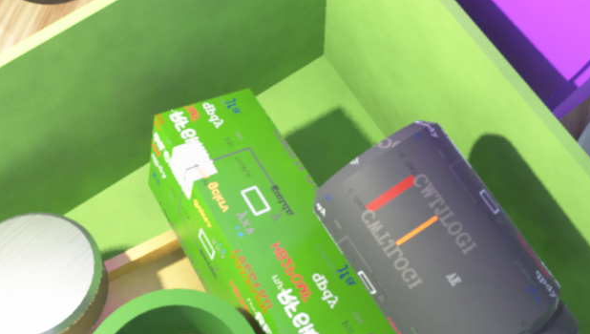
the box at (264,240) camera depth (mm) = 332
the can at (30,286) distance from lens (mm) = 340
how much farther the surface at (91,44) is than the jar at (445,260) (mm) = 57
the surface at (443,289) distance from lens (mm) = 263
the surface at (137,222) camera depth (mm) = 491
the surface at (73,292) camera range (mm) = 341
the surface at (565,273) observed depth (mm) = 350
